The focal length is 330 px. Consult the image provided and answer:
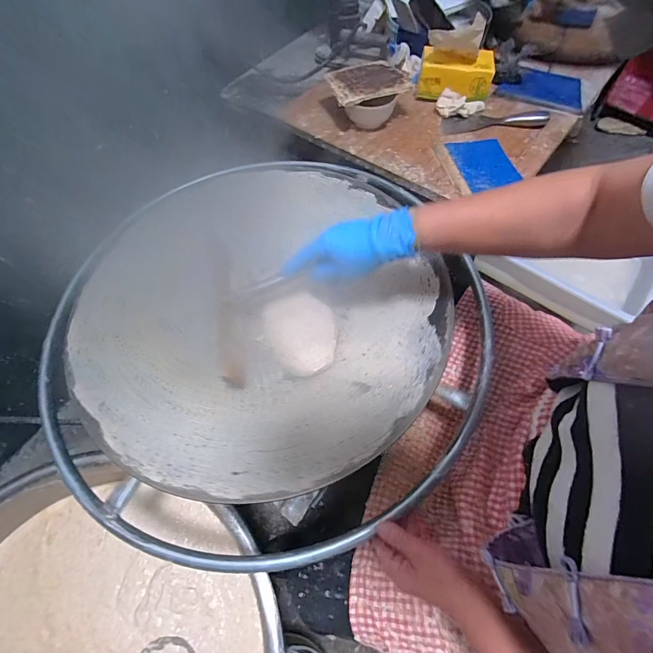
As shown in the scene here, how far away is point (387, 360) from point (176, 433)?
29.2cm

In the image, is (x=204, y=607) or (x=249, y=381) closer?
(x=249, y=381)

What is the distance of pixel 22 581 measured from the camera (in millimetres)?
548

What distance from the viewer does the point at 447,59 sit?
0.731 meters

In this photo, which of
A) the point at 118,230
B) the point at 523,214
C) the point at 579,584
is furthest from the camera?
the point at 118,230

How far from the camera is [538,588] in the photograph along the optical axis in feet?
0.735

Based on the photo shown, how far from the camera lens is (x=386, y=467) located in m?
0.510

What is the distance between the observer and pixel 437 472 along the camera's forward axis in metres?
0.433

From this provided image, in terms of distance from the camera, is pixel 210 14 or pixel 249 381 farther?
pixel 210 14

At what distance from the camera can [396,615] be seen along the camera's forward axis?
0.392m

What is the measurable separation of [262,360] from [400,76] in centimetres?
69.3

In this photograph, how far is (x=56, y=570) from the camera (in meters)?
0.555

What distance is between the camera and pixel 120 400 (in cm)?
44.8

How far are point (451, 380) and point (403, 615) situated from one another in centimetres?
33.3

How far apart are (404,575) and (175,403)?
339mm

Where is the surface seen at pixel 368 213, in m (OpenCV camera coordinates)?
(0.075, -0.201, 0.598)

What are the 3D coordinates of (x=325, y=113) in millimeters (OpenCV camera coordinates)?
(-2, -495, 780)

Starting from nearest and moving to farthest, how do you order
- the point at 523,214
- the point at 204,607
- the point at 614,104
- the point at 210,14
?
the point at 523,214 → the point at 204,607 → the point at 210,14 → the point at 614,104

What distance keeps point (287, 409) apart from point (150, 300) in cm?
27.2

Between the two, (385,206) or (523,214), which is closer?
(523,214)

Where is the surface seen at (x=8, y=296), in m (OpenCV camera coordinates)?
(-0.724, -0.069, 0.762)

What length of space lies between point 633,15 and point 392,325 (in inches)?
37.50

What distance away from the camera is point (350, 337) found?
0.485 metres
